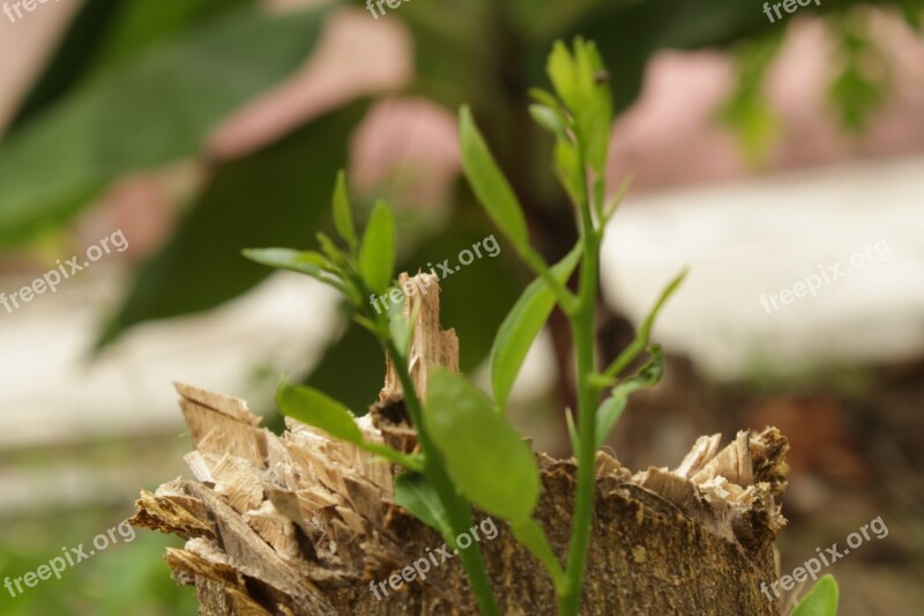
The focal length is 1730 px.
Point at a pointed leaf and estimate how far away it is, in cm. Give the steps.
Location: (524, 327)
Edges: (494, 400), (578, 245)
Size in the image = √((578 − 494)² + (400 − 245)²) = 176 px
Physical size ≈ 2.6 cm
Distance from the camera = focal length × physical size / size in the image = 1730 × 2.6 / 176 = 25.6 cm
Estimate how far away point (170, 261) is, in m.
0.797
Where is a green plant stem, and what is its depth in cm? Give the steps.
Location: (446, 490)
Edges: (388, 342), (492, 615)
Size in the image = √((492 − 388)² + (615 − 342)²) = 292 px
Physical size ≈ 4.2 cm
Distance from the camera = focal length × physical size / size in the image = 1730 × 4.2 / 292 = 24.9 cm
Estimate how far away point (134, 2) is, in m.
0.811
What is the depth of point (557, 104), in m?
0.240
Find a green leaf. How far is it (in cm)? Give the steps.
Location: (239, 223)
Edges: (101, 343), (364, 108)
Size in the image = √((364 − 101)² + (343 − 108)²) = 353 px
Physical size ≈ 16.2 cm
Distance from the camera = focal length × physical size / size in the image = 1730 × 16.2 / 353 = 79.4 cm
